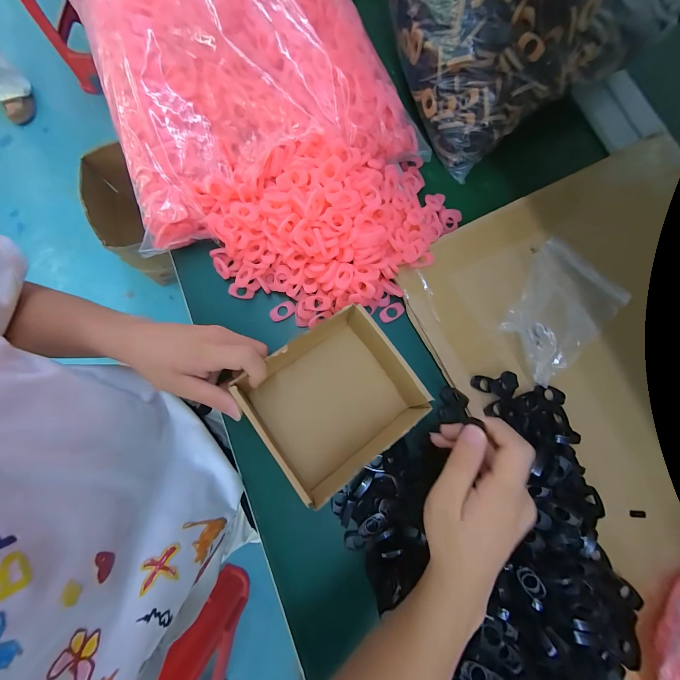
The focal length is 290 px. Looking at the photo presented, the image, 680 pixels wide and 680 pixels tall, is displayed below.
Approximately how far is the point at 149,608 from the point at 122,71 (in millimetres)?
529

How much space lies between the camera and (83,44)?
1.17m

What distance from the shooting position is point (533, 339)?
329 mm

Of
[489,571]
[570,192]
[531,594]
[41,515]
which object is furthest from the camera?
[570,192]

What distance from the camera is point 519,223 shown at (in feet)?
1.27

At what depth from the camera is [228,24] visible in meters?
0.36

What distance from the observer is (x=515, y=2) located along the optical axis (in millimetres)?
318

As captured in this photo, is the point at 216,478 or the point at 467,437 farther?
the point at 216,478

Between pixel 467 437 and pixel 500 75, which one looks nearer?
pixel 467 437

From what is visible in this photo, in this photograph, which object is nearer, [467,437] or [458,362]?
[467,437]

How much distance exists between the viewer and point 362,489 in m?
0.33

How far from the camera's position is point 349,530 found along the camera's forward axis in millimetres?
332

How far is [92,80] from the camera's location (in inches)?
53.06

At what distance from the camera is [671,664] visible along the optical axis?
0.26m

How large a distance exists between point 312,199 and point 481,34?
0.892ft

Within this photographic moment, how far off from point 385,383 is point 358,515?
14.9 cm

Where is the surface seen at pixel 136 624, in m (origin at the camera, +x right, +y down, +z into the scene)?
(-0.129, 0.181, 0.187)

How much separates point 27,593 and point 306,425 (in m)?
0.21

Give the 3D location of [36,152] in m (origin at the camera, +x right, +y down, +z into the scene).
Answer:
(-1.553, -0.962, 1.510)

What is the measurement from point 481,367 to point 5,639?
40.2cm

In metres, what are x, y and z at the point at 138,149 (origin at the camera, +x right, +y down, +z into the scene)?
(-0.237, -0.224, 0.347)

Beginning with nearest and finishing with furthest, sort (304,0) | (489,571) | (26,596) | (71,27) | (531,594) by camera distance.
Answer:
(26,596) → (489,571) → (531,594) → (304,0) → (71,27)

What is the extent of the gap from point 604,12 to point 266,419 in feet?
1.92
